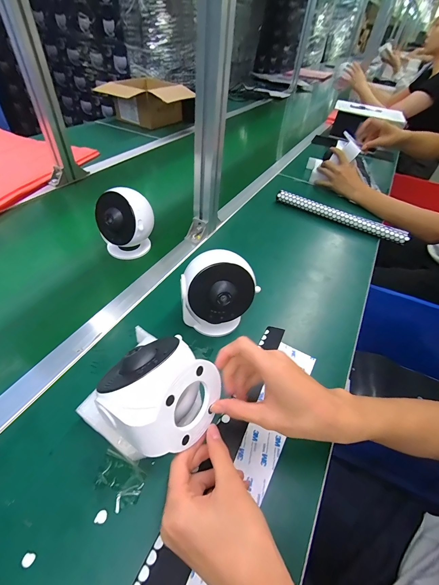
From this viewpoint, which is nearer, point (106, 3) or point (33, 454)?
point (33, 454)

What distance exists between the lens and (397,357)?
915 millimetres

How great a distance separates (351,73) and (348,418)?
1.584 meters

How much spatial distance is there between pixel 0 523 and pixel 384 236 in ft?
2.641

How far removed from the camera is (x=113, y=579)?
0.802ft

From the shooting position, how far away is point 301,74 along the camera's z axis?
2163 mm

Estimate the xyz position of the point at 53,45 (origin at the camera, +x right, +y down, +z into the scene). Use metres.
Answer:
(-0.908, -1.352, 1.476)

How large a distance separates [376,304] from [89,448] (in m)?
0.848

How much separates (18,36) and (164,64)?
1.409 meters

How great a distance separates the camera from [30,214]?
101.6 cm

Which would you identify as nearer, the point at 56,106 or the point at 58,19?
the point at 56,106

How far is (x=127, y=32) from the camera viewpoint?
1355mm

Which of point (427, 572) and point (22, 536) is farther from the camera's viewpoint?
point (427, 572)

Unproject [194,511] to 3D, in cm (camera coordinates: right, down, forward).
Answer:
(-2.0, 17.2, 21.2)

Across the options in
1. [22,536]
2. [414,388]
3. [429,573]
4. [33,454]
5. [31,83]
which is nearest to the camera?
[22,536]

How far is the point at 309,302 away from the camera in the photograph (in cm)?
52.2

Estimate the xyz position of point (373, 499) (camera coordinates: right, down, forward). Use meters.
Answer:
(0.261, 0.351, 0.458)

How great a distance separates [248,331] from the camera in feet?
1.579

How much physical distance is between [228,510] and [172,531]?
0.045m

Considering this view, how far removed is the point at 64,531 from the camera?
263 mm

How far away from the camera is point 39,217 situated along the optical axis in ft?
3.373

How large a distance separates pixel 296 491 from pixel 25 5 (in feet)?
3.049

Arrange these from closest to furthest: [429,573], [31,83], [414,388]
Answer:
[429,573], [31,83], [414,388]
